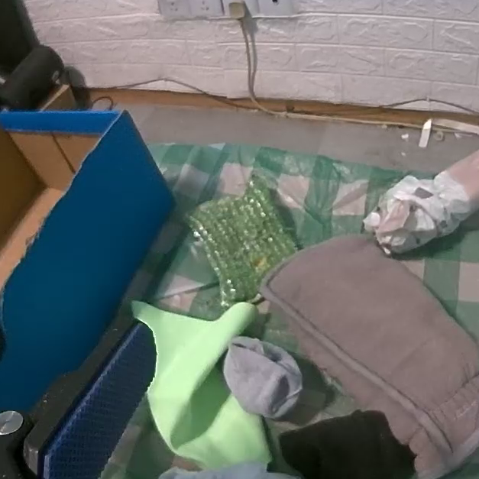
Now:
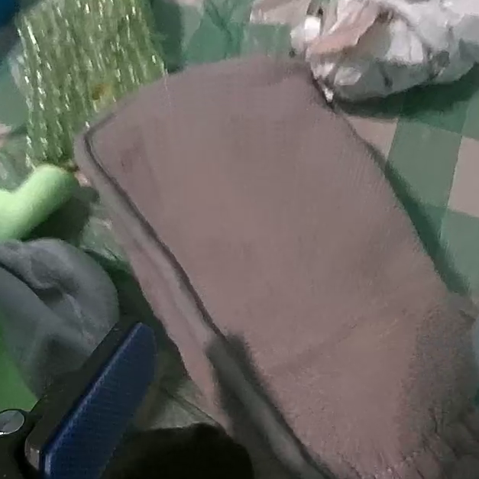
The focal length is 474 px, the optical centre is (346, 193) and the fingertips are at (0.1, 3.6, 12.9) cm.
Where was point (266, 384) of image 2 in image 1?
[389, 378]
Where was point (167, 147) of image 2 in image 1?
[314, 285]
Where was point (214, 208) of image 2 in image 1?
[349, 310]
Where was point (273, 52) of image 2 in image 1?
[351, 231]
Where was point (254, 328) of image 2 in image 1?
[378, 356]
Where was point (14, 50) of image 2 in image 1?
[188, 238]
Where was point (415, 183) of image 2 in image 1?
[439, 290]
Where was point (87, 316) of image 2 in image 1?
[293, 368]
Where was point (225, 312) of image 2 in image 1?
[363, 353]
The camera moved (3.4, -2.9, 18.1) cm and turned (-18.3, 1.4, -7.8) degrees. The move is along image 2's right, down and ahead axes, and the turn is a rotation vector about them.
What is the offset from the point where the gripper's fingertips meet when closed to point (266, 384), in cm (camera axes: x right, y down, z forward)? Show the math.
Same point in image 1: (389, 378)
Lens distortion: large, but it has little effect on this depth
Without the rotation = (389, 378) rotated by (18.3, -1.4, 7.8) degrees = (361, 221)
Parallax in y = 221 - 384 = -163 px
Pixels from centre = 221 - 193 = 28 px
Depth = (focal length * move down - pixels from centre * move ahead) / parallax = (474 * (-2.9) - 28 * 18.1) / (-163) = (-1374.6 - 506.8) / (-163) = -1881.4 / (-163) = 11.5 cm
Right of the camera ≈ -2.1 cm
Down from the camera ≈ 5.0 cm
Offset = (right, down, depth) - fingertips = (-2.1, 5.0, 11.5) - (0.1, 3.6, 12.9) = (-2.2, 1.4, -1.4) cm
Between the fingers? maybe
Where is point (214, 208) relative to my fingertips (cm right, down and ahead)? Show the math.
Same point in image 1: (349, 310)
Lens distortion: small
Without the rotation = (349, 310) rotated by (18.3, -1.4, 7.8) degrees = (332, 155)
Parallax in x = 332 - 214 = 118 px
Pixels from centre = 332 - 346 = -14 px
Depth = (focal length * move right - pixels from centre * move ahead) / parallax = (474 * 3.4 - (-14) * 18.1) / 118 = (1611.6 - (-253.4)) / 118 = 1865 / 118 = 15.8 cm
Right of the camera = (x - centre x) * depth / focal length = (214 - 346) * 15.8 / 474 = -4.4 cm
Down from the camera = (y - centre y) * depth / focal length = (208 - 193) * 15.8 / 474 = 0.5 cm
Offset = (right, down, depth) - fingertips = (-4.4, 0.5, 15.8) - (0.1, 3.6, 12.9) = (-4.5, -3.1, 2.9) cm
Between the fingers? no
